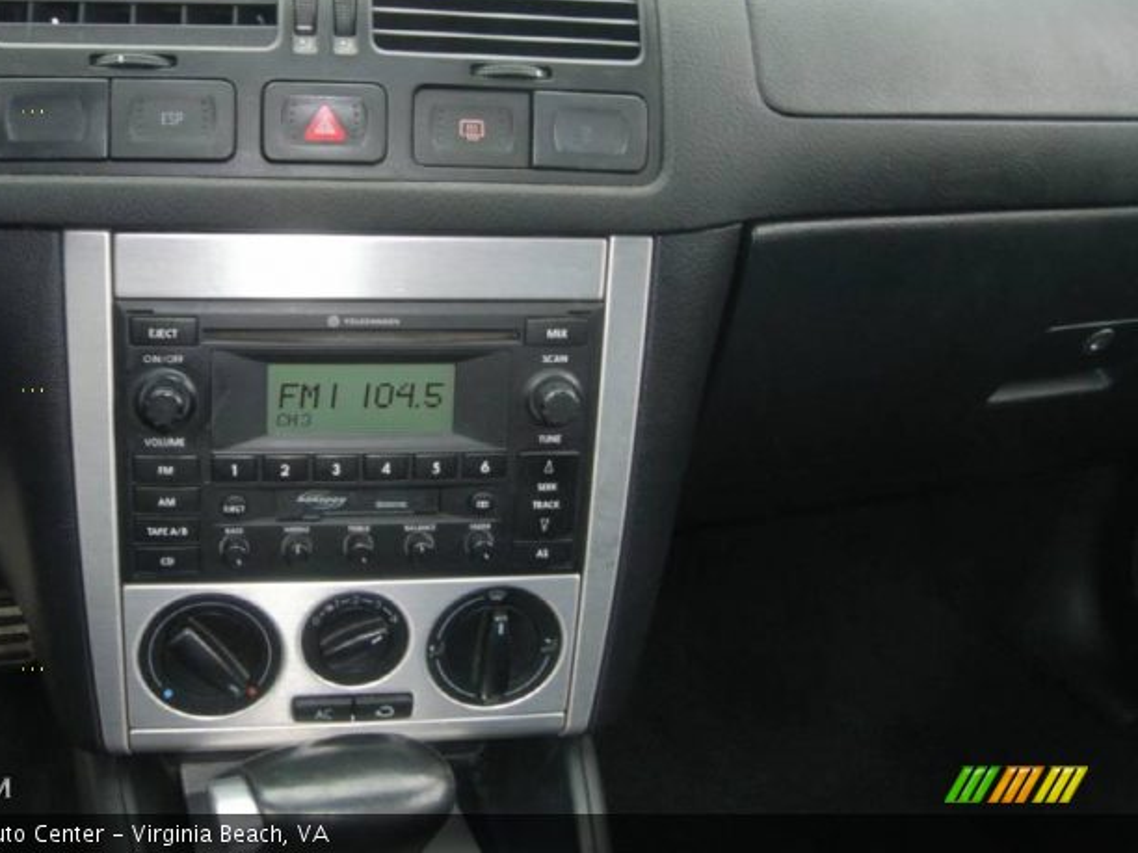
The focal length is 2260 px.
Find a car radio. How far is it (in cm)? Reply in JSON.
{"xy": [352, 437], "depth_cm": 87.9}
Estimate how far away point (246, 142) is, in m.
0.824
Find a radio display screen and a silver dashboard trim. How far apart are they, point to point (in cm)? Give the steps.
Radio display screen: pixel (359, 398), depth: about 87.4 cm
Silver dashboard trim: pixel (348, 277), depth: about 84.9 cm
Offset in the image plane: about 4.7 cm
Depth offset = 87.4 - 84.9 = 2.5 cm
Distance = sqrt(offset in the image plane^2 + depth offset^2) = sqrt(4.7^2 + 2.5^2) = 5.3 cm
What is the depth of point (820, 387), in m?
0.945
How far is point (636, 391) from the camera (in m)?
0.891
